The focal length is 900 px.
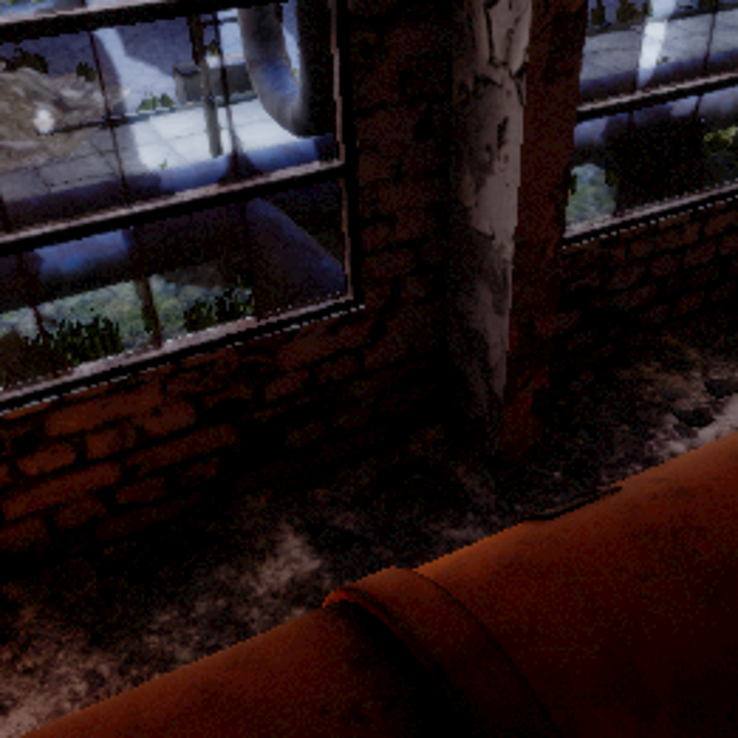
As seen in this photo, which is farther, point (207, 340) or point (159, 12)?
point (207, 340)

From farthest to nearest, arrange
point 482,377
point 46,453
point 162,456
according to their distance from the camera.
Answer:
1. point 482,377
2. point 162,456
3. point 46,453

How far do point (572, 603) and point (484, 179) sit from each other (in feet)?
11.7

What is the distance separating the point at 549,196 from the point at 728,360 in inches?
128

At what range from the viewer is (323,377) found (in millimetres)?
6808

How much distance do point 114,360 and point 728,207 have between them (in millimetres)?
5379

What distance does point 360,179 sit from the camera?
618 cm

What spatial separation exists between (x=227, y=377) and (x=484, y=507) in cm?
216

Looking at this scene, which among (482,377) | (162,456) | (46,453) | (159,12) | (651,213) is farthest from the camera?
(651,213)

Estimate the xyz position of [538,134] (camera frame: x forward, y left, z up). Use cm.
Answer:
(567, -104, 137)

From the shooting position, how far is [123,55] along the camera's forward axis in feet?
61.1

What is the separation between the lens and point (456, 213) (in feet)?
21.5

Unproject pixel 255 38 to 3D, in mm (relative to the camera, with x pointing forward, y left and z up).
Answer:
(12748, 1452, 4244)

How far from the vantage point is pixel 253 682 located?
304 cm

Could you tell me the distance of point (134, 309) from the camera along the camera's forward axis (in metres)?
10.4

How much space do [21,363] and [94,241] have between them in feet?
5.28

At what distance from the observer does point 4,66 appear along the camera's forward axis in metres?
15.7

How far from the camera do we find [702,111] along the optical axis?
11.8 metres

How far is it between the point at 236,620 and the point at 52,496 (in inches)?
59.3

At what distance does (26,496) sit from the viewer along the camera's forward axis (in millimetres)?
6092

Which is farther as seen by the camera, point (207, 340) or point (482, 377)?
point (482, 377)

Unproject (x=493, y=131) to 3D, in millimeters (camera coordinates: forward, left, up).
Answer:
(5880, -792, 1438)
